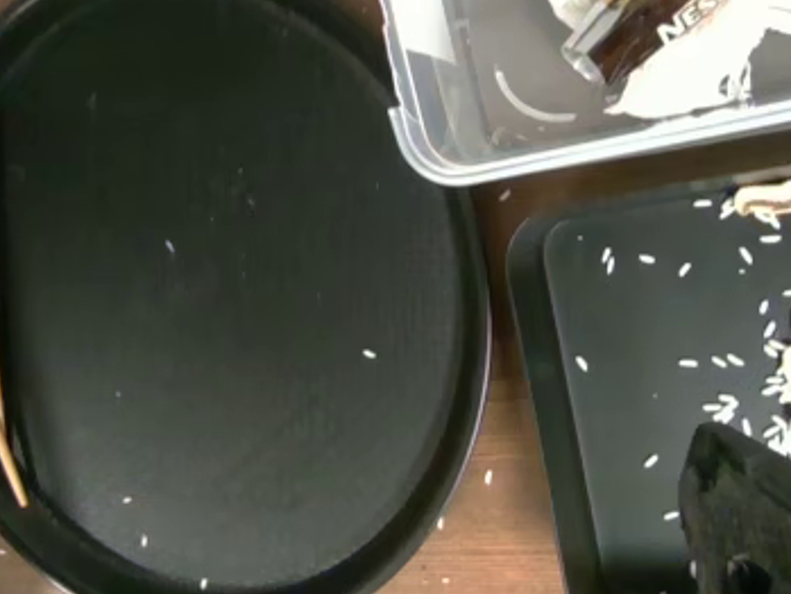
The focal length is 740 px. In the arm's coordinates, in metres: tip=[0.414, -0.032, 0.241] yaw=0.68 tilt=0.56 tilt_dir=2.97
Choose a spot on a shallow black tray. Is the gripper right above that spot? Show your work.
Shallow black tray: pixel (633, 318)
Spot straight below the gripper: (541, 261)
Offset right in the image ≈ 0.038 m
Offset up in the image ≈ -0.022 m
Image right, in the arm's axes = (cos(yaw), sin(yaw)) = (cos(0.68), sin(0.68)) = (0.778, 0.629)
Image up, in the arm's axes = (-sin(yaw), cos(yaw)) = (-0.629, 0.778)
Move = offset right · image right + offset up · image up = 0.038 · (0.778, 0.629) + (-0.022) · (-0.629, 0.778) = (0.043, 0.007) m
Target = tip + move = (0.414, -0.032) + (0.043, 0.007) = (0.457, -0.025) m
Length of the move = √(0.043² + 0.007²) = 0.044 m
Lined up (within 0.02 m)? 0.044 ≥ 0.02, so no
